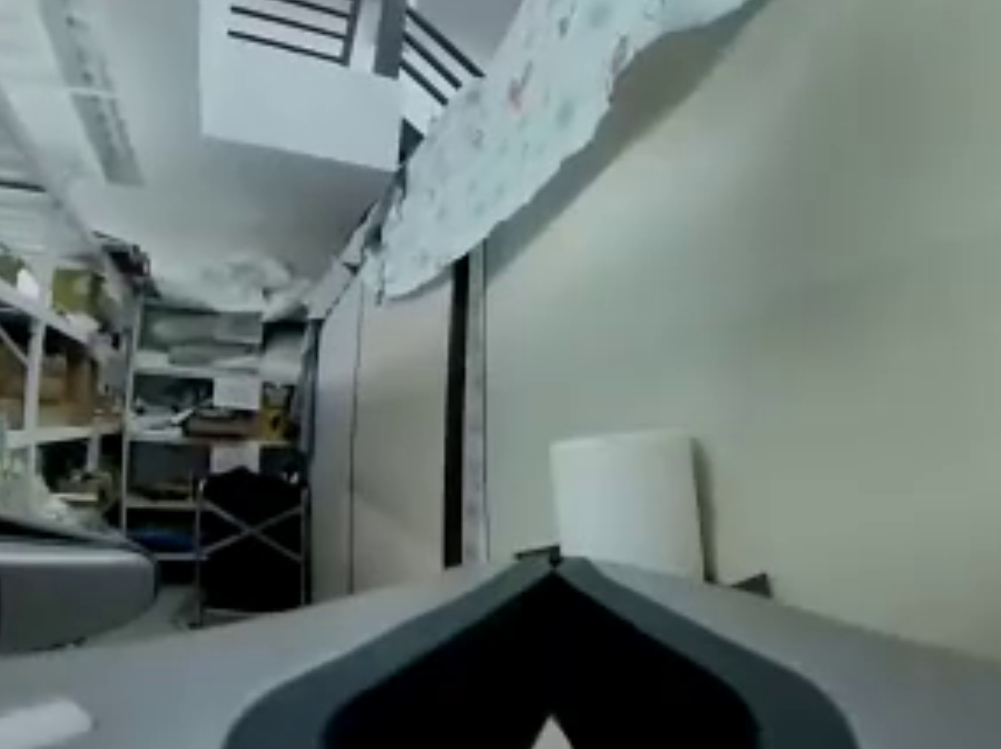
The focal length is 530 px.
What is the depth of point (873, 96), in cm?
24.4
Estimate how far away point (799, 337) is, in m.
0.28
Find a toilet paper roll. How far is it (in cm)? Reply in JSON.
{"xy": [628, 502], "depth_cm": 30.6}
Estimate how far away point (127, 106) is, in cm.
206.1
